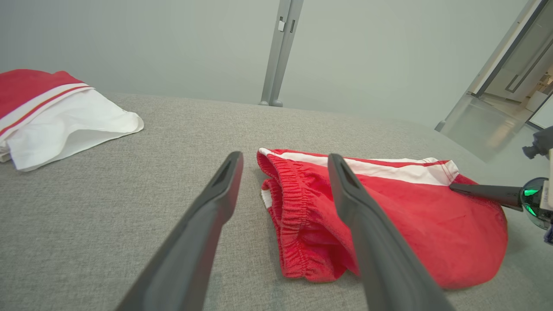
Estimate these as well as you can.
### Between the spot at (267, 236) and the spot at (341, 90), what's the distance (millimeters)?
The distance is about 722mm.

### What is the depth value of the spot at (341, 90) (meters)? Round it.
Somewhere near 0.79m.

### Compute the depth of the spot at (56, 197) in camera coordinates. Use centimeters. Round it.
Its depth is about 16cm.

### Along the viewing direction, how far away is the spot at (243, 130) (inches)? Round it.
Around 12in.

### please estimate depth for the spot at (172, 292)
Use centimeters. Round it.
The camera is 5cm from the spot at (172, 292).

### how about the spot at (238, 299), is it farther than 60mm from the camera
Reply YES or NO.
YES

